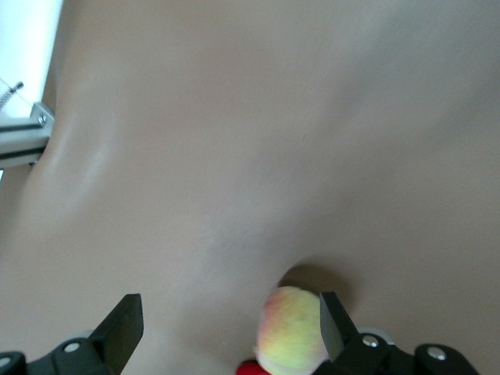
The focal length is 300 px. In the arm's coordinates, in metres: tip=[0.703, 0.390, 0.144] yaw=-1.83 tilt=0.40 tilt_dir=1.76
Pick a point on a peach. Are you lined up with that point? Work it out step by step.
Peach: at (291, 348)
Spot straight below the gripper: (292, 210)
Gap right in the image ≈ 0.016 m
Gap up in the image ≈ -0.106 m
Image right, in the arm's axes = (cos(yaw), sin(yaw)) = (cos(-1.83), sin(-1.83)) = (-0.256, -0.967)
Image up, in the arm's axes = (-sin(yaw), cos(yaw)) = (0.967, -0.256)
Move = gap right × image right + gap up × image up = 0.016 × (-0.256, -0.967) + (-0.106) × (0.967, -0.256) = (-0.107, 0.012) m
Target = tip + move = (0.703, 0.390) + (-0.107, 0.012) = (0.596, 0.402) m
Distance to move = √((-0.107)² + 0.012²) = 0.108 m
Lined up (within 0.02 m)? 0.108 ≥ 0.02, so no
